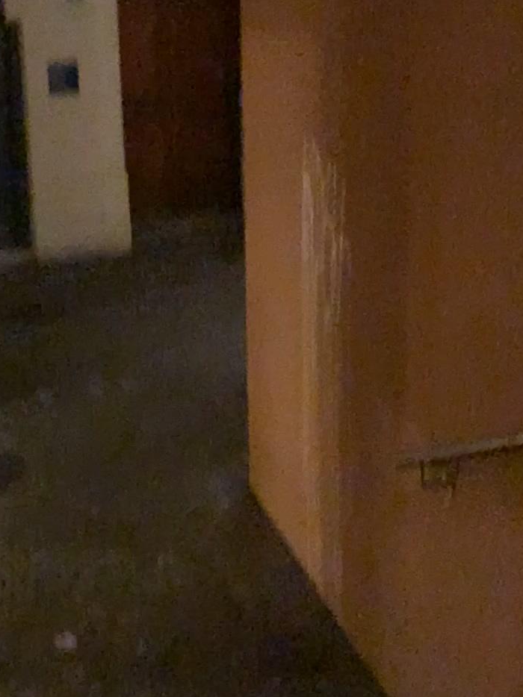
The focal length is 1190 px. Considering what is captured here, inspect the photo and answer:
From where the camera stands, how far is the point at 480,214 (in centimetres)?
278

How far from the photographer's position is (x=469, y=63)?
9.05ft

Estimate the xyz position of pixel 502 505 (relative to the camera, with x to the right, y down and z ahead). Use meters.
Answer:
(0.55, 0.36, 2.80)

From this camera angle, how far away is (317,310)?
12.9ft

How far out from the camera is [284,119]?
4185 millimetres

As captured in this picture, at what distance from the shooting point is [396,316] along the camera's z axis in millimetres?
3337

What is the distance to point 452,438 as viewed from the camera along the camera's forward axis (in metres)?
3.04

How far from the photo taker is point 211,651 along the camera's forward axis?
13.6ft

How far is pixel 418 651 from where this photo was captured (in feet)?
11.1

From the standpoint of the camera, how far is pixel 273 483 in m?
4.79
